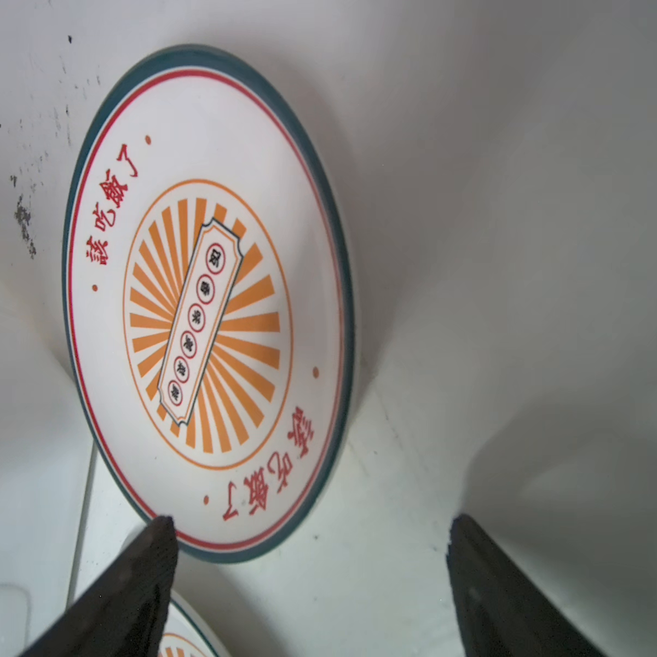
[request] Is the target, the white sunburst plate at column 210, row 297, left or right of where the fingers are?
[reply] left
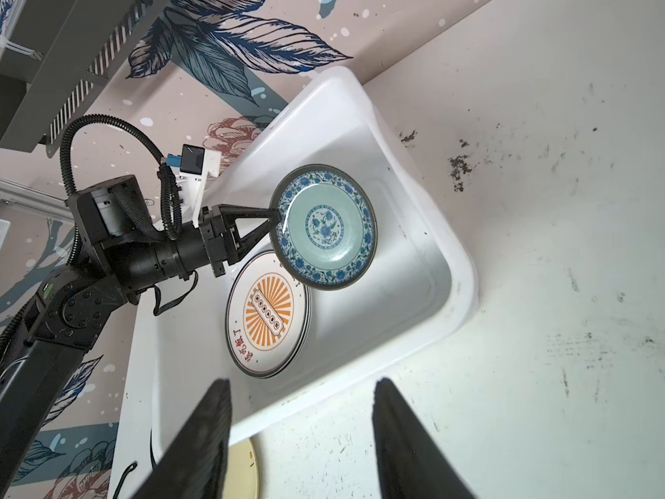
[request] Is the target, the teal plate at column 323, row 236, left or right of where the fingers are?
[reply] right
